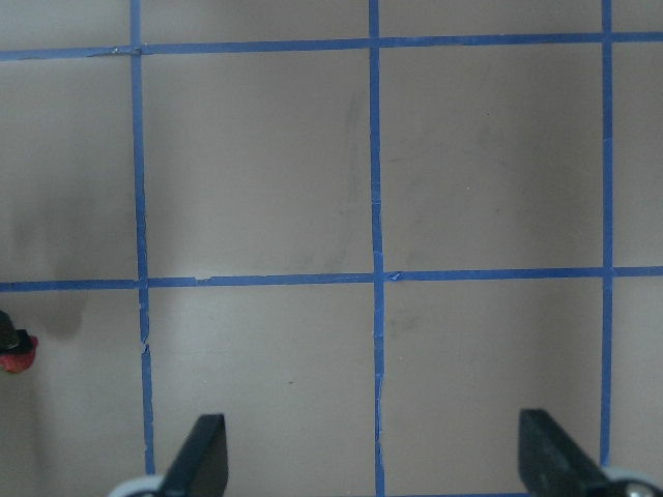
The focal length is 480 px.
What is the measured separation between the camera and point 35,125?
48.8 cm

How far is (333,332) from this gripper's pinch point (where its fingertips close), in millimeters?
339

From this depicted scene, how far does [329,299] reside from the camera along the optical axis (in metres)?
0.50

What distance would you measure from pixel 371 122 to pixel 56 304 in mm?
374

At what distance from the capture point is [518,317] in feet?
1.63

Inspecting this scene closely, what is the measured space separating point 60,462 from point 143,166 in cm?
32.4

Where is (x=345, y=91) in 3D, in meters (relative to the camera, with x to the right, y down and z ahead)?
(0.013, -0.160, 0.486)

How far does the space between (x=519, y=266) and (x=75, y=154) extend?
1.538 ft

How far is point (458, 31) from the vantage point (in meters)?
0.48

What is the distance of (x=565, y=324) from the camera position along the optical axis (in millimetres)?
497

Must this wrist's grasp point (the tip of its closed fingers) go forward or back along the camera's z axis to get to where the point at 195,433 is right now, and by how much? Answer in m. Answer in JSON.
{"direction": "back", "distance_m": 0.028}

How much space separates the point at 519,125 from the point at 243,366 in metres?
0.37

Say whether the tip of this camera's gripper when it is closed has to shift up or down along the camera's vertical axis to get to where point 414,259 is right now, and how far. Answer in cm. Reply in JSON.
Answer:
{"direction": "up", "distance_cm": 4.8}

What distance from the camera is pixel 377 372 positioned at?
50.0 cm

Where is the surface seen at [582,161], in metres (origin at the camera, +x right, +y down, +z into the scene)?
(0.254, -0.091, 0.488)

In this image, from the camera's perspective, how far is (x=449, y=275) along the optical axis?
1.623ft

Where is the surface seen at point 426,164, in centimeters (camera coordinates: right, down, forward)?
(9.5, -8.8, 48.9)

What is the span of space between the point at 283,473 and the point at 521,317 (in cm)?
29.8

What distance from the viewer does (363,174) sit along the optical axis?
0.49m

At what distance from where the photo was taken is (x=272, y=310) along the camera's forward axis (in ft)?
1.63

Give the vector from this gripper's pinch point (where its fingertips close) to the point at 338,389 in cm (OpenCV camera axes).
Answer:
(-0.7, 8.8, 34.1)

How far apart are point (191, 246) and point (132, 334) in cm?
11.1
